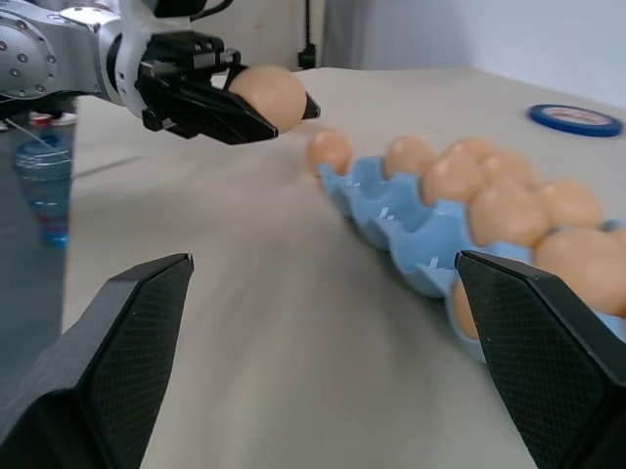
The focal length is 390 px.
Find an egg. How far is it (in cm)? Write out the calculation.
Position in the image: (270, 88)
Edges: (245, 69), (302, 115)
Apparent span = sqrt((302 - 245)**2 + (115 - 69)**2) = 73 px
Physical span ~ 4.7 cm
Distance from the camera = focal length * physical span / apparent span = 390 * 4.7 / 73 = 25.1 cm
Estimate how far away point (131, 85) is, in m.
0.249
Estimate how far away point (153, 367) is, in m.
0.075
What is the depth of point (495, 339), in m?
0.085
